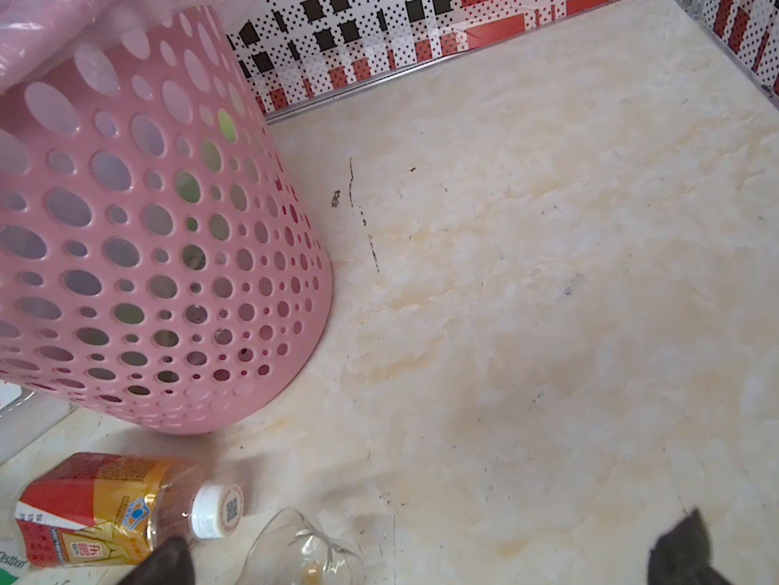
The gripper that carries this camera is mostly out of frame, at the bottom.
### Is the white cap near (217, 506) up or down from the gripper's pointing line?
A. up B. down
B

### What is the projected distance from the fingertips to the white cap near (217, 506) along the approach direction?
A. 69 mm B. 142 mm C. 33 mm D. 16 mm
B

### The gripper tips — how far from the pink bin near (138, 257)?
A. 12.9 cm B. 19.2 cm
B

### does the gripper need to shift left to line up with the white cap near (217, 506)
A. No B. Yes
B

